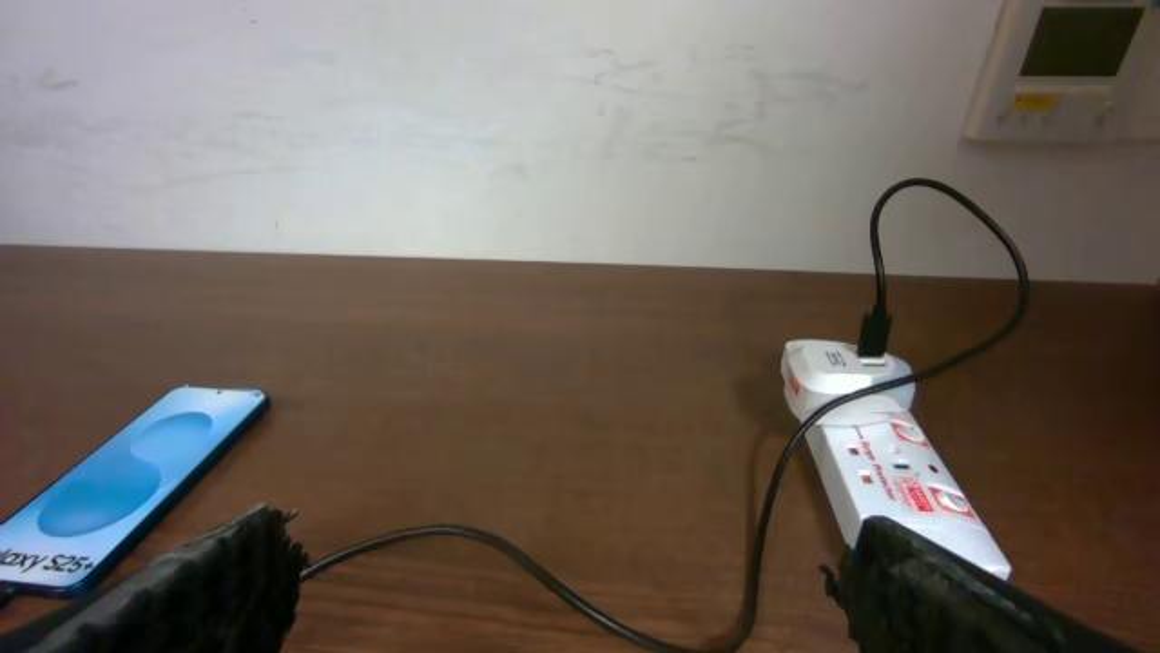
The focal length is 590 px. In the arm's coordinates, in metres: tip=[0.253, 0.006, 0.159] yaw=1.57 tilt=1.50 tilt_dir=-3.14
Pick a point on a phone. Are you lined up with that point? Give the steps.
Phone: at (82, 525)
Going straight down, the gripper lands: below the picture
Gap right in the picture: about -0.257 m
Gap up in the picture: about 0.146 m
Picture right, in the arm's axes = (cos(yaw), sin(yaw)) = (cos(1.57), sin(1.57)) = (0.001, 1.000)
Picture up, in the arm's axes = (-sin(yaw), cos(yaw)) = (-1.000, 0.001)
Move = gap right * picture right + gap up * picture up = -0.257 * (0.001, 1.000) + 0.146 * (-1.000, 0.001) = (-0.146, -0.257) m
Goal = tip + move = (0.253, 0.006) + (-0.146, -0.257) = (0.107, -0.251) m
Distance to move = sqrt((-0.146)^2 + (-0.257)^2) = 0.296 m
Lined up (within 0.02 m)? 0.296 >= 0.02, so no
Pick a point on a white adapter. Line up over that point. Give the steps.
White adapter: at (889, 479)
Going straight down, the gripper lands: below the picture
Gap right in the picture: about 0.164 m
Gap up in the picture: about 0.168 m
Picture right, in the arm's axes = (cos(yaw), sin(yaw)) = (cos(1.57), sin(1.57)) = (0.001, 1.000)
Picture up, in the arm's axes = (-sin(yaw), cos(yaw)) = (-1.000, 0.001)
Move = gap right * picture right + gap up * picture up = 0.164 * (0.001, 1.000) + 0.168 * (-1.000, 0.001) = (-0.168, 0.164) m
Goal = tip + move = (0.253, 0.006) + (-0.168, 0.164) = (0.085, 0.170) m
Distance to move = sqrt((-0.168)^2 + 0.164^2) = 0.235 m
Already lined up (within 0.02 m)? 0.235 >= 0.02, so no
